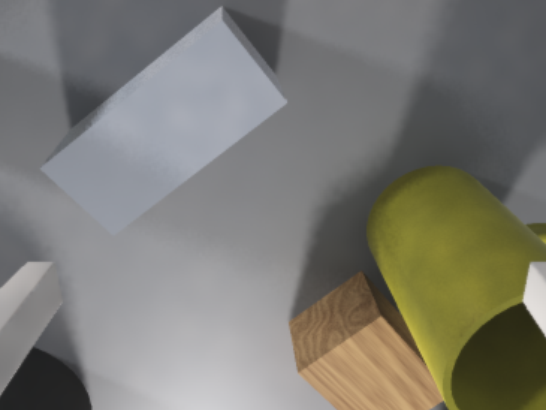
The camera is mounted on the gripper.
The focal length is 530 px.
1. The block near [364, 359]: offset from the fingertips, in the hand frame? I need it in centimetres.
3.6 cm right, 12.4 cm down and 11.5 cm forward in the hand's frame.
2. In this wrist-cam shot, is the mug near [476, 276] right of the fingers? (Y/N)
Y
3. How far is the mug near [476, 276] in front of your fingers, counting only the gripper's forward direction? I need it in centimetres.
I'd say 6.8 cm.
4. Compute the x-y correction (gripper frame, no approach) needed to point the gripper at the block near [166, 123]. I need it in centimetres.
That's 4.7 cm left and 0.5 cm up.
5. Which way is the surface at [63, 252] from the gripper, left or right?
Left, no doubt.
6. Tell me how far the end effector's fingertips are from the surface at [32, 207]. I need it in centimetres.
Distance is 18.8 cm.
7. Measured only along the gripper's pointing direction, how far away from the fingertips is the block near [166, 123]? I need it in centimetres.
Something like 9.6 cm.
